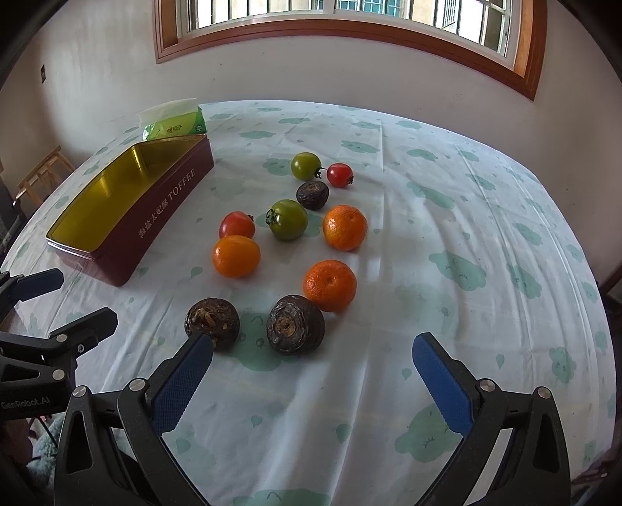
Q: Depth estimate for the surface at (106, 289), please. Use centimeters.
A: about 18.1 cm
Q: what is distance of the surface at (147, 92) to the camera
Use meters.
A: about 0.750 m
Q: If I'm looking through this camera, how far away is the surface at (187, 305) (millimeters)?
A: about 178 mm
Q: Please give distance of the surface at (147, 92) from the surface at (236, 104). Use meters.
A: about 0.766 m
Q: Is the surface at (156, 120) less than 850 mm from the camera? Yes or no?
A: yes
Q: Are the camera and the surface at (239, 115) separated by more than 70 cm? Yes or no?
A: no
